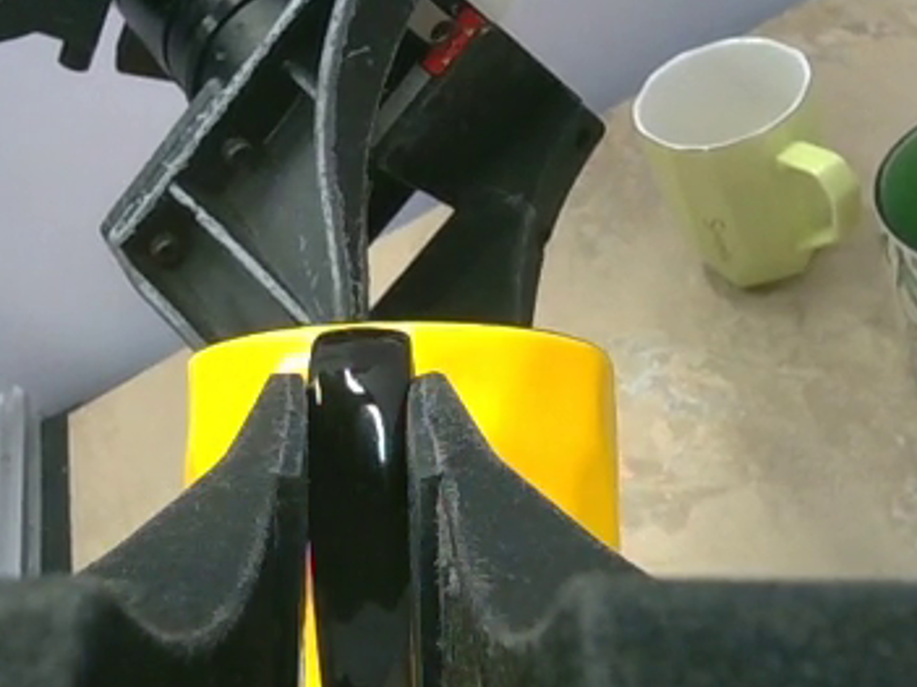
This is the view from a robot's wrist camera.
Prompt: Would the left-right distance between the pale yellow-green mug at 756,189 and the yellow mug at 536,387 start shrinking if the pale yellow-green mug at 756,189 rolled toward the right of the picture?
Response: no

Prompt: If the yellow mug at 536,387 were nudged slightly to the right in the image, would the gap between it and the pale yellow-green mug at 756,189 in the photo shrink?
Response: yes

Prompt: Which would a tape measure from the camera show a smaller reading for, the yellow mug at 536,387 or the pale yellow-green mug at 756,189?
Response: the yellow mug

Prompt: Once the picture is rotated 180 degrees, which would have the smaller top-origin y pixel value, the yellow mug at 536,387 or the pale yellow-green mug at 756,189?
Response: the yellow mug

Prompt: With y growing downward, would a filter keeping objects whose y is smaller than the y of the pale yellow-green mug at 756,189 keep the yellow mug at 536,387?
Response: no

